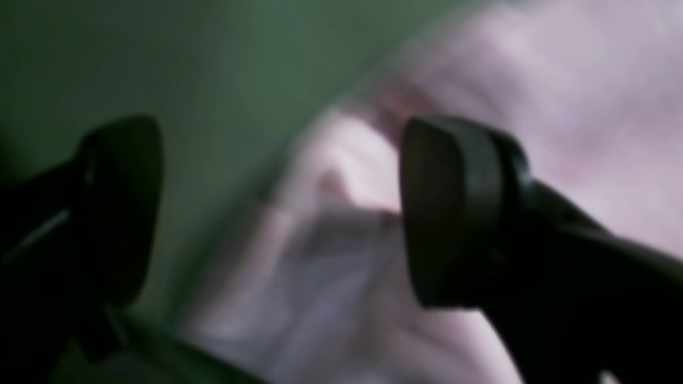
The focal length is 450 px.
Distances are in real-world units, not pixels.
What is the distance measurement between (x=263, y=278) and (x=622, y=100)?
0.14 m

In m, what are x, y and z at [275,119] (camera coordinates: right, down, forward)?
(-0.023, -0.025, 0.151)

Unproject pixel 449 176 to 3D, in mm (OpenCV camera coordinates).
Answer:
(19, -3, 84)

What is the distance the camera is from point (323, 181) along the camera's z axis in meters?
0.15

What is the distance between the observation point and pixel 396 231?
0.505 ft

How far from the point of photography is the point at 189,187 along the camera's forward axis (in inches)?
5.67

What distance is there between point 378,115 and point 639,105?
0.09 meters

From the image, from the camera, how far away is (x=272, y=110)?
151 millimetres

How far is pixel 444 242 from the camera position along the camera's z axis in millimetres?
85

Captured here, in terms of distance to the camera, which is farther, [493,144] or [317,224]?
[317,224]

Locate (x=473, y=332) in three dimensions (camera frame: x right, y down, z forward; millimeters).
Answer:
(42, 45, 155)

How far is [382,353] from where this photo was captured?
5.88 inches

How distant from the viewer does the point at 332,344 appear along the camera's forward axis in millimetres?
147

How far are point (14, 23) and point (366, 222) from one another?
0.456 feet

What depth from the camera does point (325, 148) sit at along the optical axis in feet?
0.50

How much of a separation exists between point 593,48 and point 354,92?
8.9 cm

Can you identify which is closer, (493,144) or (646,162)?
(493,144)

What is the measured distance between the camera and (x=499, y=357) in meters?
0.16

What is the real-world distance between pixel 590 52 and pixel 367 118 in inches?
3.36

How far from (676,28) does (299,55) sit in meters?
0.14

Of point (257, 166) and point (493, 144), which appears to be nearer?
point (493, 144)
